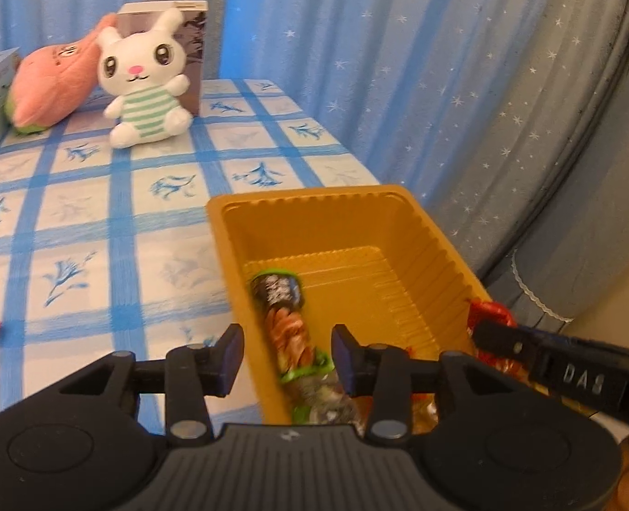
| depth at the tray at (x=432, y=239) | 32.8 cm |
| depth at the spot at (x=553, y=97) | 80.4 cm |
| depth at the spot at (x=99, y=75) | 35.1 cm |
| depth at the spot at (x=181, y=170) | 40.1 cm |
